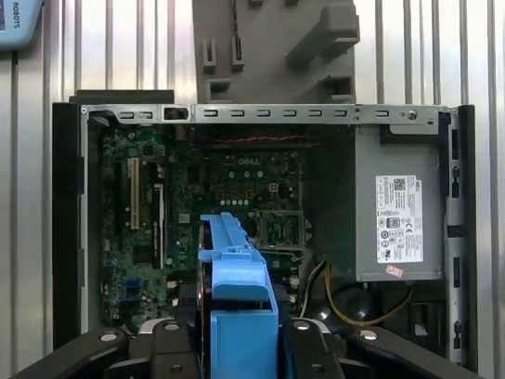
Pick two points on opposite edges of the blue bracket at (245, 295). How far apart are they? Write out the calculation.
True size ≈ 2.1 cm
Edges: (212, 299), (273, 293)
Apparent size = √((273 − 212)² + (299 − 293)²) = 61 px
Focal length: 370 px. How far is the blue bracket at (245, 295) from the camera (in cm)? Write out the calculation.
Depth = focal length × true size / apparent size = 370 × 2.1 / 61 = 12.7 cm
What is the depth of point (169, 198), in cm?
45.0
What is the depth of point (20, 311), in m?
0.46
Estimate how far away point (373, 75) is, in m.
0.49
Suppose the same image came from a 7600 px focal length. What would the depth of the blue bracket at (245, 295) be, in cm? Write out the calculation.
Depth = focal length × true size / apparent size = 7600 × 2.1 / 61 = 261.6 cm
